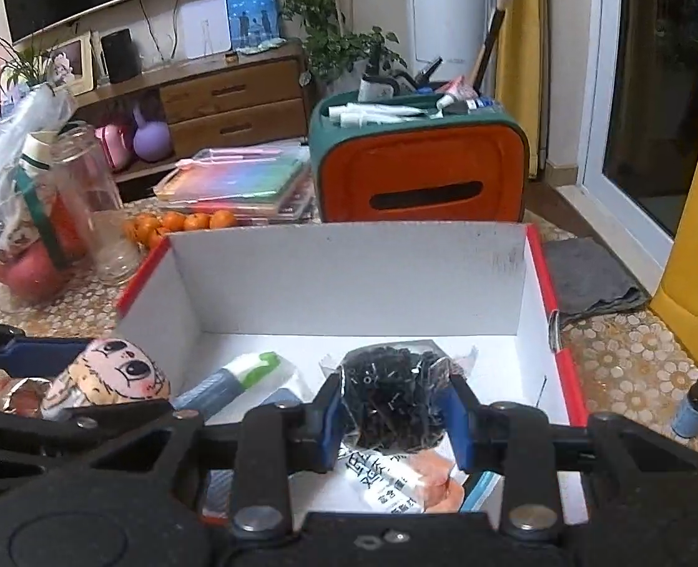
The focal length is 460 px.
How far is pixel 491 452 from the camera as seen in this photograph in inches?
3.60

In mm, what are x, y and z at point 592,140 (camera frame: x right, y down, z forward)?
(787, -473, 1323)

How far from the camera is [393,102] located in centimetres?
41.5

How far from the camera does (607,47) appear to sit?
43.42 inches

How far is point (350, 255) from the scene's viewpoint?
336 millimetres

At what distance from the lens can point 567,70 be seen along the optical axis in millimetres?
1279

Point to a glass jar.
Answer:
(90, 205)

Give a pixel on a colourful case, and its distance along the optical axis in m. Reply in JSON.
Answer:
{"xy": [240, 180], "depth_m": 0.549}

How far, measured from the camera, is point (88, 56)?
5.198 ft

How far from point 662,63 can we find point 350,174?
150.3cm

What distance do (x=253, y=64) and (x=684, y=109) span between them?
5.292 feet

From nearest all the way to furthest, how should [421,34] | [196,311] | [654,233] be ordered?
1. [196,311]
2. [654,233]
3. [421,34]

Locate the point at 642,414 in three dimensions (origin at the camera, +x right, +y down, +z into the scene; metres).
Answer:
(0.211, 0.098, 0.280)

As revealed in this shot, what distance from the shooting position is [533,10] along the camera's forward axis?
1.163 meters

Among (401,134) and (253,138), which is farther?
(253,138)

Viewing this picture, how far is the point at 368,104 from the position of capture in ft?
1.331

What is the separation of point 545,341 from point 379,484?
0.434ft

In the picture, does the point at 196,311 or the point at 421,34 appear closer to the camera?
the point at 196,311

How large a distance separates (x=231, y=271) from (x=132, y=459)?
289 millimetres
